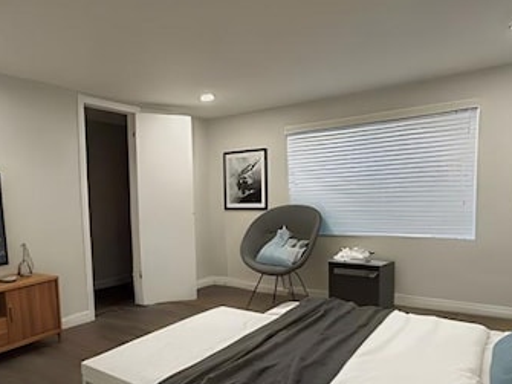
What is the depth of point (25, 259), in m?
3.59
